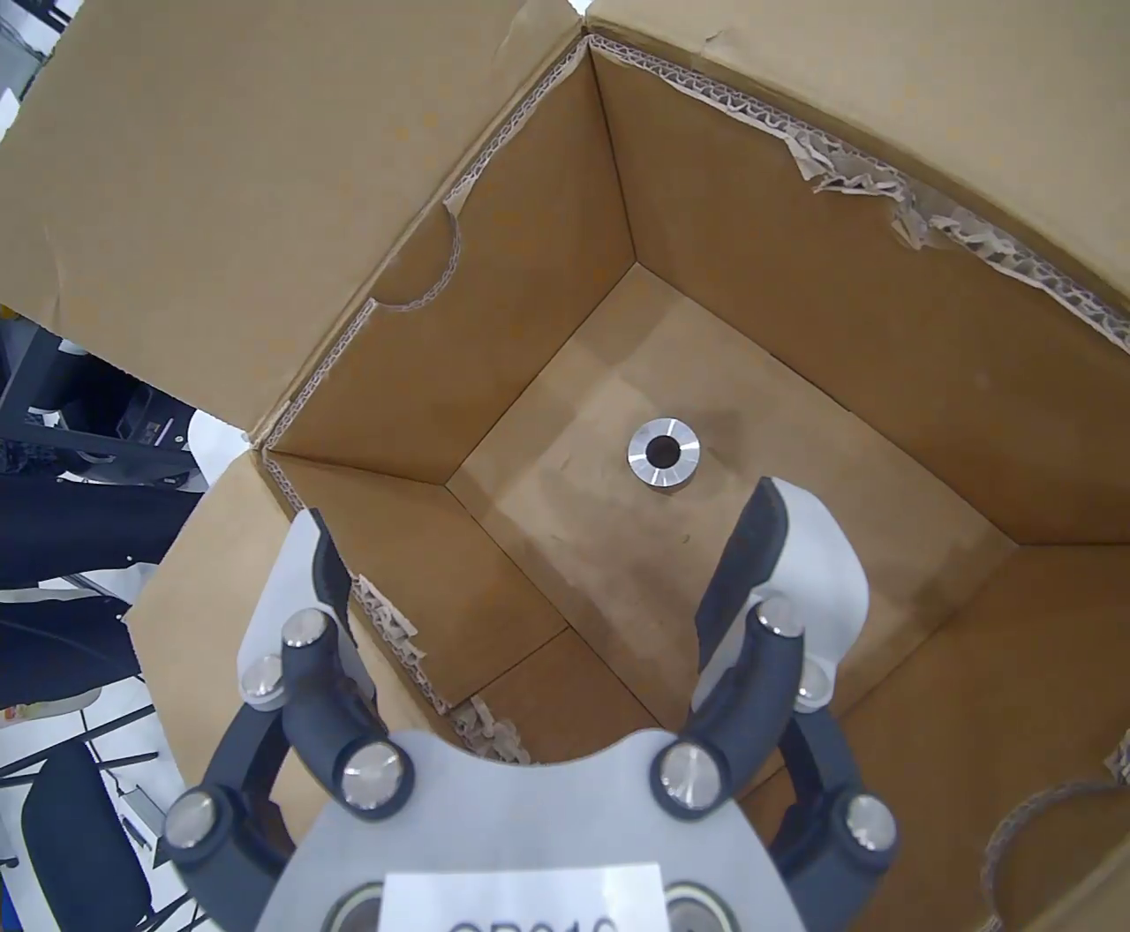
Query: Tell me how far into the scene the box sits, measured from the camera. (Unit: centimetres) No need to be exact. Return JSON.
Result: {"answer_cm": 19}
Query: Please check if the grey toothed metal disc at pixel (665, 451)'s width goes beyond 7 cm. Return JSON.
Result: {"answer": false}
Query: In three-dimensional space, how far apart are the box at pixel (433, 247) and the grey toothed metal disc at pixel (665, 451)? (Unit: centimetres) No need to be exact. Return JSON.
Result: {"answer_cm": 15}
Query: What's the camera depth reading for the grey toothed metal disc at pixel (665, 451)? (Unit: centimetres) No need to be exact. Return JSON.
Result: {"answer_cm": 23}
